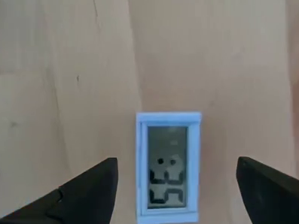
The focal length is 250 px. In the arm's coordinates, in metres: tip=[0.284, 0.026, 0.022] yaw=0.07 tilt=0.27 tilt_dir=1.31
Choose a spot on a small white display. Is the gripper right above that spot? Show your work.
Small white display: pixel (169, 168)
Where the gripper would land: (172, 156)
Offset right in the picture ≈ -0.001 m
Offset up in the picture ≈ -0.007 m
Picture right, in the arm's axes = (cos(yaw), sin(yaw)) = (cos(0.07), sin(0.07)) = (0.998, 0.070)
Picture up, in the arm's axes = (-sin(yaw), cos(yaw)) = (-0.070, 0.998)
Move = offset right * picture right + offset up * picture up = -0.001 * (0.998, 0.070) + (-0.007) * (-0.070, 0.998) = (-0.001, -0.007) m
Goal = tip + move = (0.284, 0.026) + (-0.001, -0.007) = (0.283, 0.019) m
Distance to move = sqrt((-0.001)^2 + (-0.007)^2) = 0.007 m
Lined up (within 0.02 m)? 0.007 < 0.02, so yes
